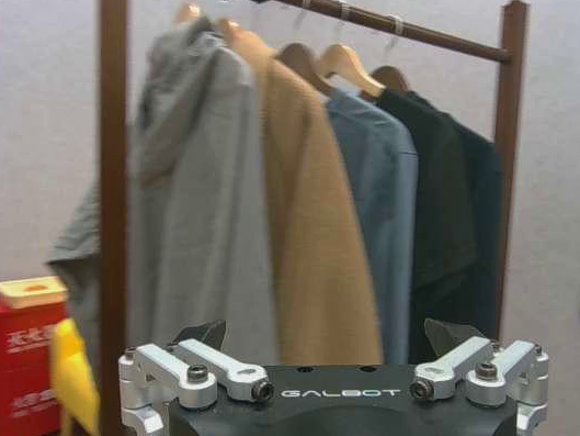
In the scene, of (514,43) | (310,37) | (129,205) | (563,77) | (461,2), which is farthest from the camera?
(310,37)

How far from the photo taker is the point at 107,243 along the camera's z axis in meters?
0.486

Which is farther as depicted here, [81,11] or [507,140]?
[81,11]

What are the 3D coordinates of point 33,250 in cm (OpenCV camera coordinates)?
(-114.3, 14.7, 195.2)

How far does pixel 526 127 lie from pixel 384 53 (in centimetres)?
74.8

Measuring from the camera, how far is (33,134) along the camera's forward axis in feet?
6.085

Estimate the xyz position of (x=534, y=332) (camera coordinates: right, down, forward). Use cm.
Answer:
(92.6, 43.2, 159.1)

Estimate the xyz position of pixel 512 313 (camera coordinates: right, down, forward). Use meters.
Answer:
(0.868, 0.372, 1.645)

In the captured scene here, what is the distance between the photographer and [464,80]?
1.763m

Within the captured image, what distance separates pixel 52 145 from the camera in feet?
6.249

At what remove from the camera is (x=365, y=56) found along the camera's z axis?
206.9cm

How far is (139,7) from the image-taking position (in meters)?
2.061

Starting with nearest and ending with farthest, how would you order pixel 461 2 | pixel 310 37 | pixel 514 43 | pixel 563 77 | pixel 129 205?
pixel 129 205 → pixel 514 43 → pixel 563 77 → pixel 461 2 → pixel 310 37

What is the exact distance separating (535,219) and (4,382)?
6.910ft

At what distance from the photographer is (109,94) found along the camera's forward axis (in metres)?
0.476

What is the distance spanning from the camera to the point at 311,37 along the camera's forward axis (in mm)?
2303

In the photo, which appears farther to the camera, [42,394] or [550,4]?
[42,394]

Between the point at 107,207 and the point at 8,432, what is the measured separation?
68.56 inches

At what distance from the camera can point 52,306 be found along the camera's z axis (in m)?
1.770

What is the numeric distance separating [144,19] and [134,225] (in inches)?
79.12

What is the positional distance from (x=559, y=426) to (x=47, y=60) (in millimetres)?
2494

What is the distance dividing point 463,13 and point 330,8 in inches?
51.38

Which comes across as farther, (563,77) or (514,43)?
(563,77)
